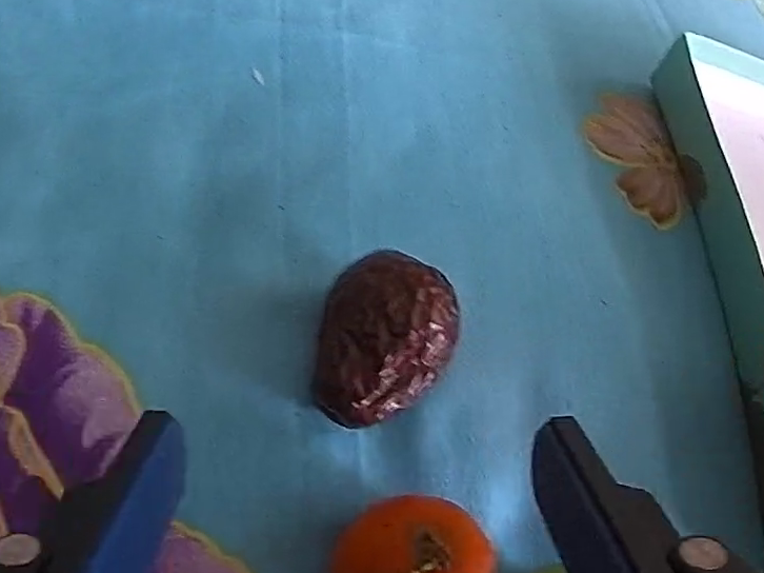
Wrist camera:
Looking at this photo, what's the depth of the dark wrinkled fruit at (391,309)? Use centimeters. 15.1 cm.
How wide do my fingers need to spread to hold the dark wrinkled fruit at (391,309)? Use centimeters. 3.3 cm.
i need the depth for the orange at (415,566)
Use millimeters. 120 mm.
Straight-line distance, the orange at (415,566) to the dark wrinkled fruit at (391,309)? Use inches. 2.3 in.
